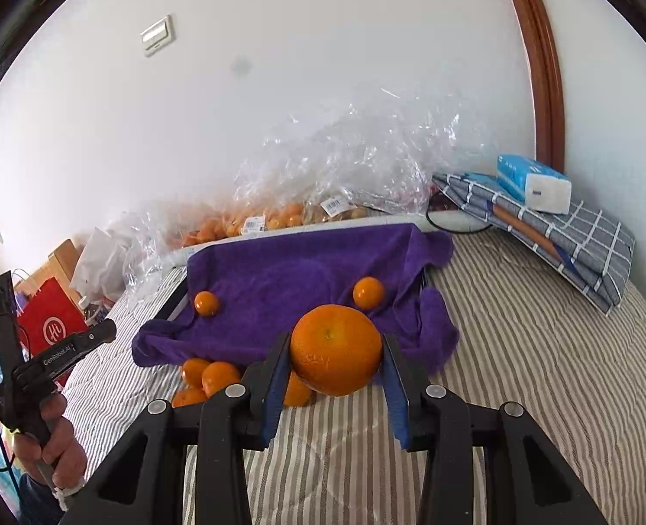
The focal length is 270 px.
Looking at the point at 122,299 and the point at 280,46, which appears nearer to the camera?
the point at 280,46

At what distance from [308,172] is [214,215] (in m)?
0.23

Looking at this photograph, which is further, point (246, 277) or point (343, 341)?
point (246, 277)

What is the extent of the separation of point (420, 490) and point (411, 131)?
0.38 m

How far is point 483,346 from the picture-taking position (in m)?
0.20

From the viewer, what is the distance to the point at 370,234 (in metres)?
0.35

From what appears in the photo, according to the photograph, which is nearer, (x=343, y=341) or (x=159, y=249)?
(x=343, y=341)

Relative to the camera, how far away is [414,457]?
14.3 cm

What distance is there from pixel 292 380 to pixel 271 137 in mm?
453

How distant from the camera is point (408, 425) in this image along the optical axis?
65 mm

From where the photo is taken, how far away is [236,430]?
62 mm

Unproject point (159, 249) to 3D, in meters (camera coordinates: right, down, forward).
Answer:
(-0.305, -0.026, 0.430)

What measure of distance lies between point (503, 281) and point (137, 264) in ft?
1.90

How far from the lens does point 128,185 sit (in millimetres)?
560

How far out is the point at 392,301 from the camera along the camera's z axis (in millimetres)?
265

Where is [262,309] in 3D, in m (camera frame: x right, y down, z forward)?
(-0.073, 0.056, 0.310)

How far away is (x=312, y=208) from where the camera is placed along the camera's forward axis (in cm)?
44.4
